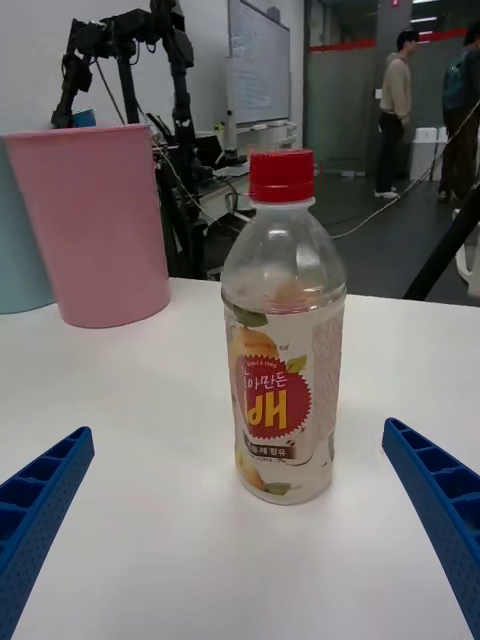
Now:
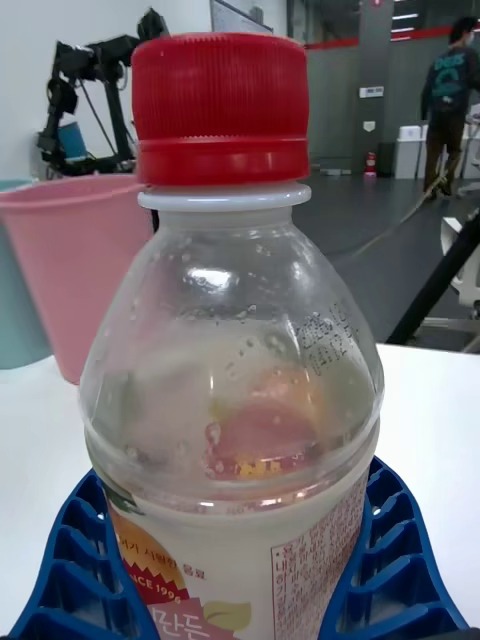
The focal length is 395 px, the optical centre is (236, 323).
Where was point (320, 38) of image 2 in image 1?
[337, 40]
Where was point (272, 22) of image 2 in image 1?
[289, 21]
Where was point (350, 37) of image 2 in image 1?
[367, 38]
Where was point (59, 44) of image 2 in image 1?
[75, 21]
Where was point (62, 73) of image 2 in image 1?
[77, 50]
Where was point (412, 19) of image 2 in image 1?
[431, 22]
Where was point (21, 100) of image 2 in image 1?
[39, 88]
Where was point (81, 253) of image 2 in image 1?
[83, 185]
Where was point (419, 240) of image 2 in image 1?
[431, 239]
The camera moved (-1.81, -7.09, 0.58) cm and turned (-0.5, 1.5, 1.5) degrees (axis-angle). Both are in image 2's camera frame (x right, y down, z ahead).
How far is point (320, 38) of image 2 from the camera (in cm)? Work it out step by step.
Same point in image 1: (337, 40)
Lens distortion: too large to triangulate
Depth ≈ 593.9 cm
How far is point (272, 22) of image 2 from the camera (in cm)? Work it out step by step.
Same point in image 1: (289, 21)
Lens distortion: too large to triangulate
Depth ≈ 523.9 cm
